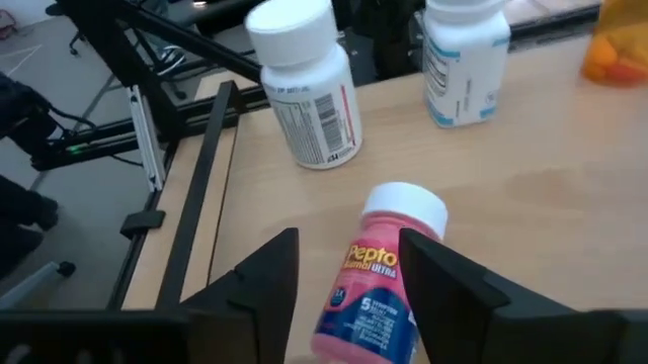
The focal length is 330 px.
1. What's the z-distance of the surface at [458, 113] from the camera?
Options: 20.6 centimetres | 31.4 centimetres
20.6 centimetres
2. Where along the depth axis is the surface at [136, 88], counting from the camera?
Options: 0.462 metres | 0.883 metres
0.462 metres
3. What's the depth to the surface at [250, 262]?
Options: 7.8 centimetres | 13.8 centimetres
7.8 centimetres
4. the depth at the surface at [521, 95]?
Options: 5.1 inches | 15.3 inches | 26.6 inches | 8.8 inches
8.8 inches
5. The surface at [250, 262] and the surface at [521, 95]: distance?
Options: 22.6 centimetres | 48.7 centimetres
22.6 centimetres
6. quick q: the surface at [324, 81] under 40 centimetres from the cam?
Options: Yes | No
Yes
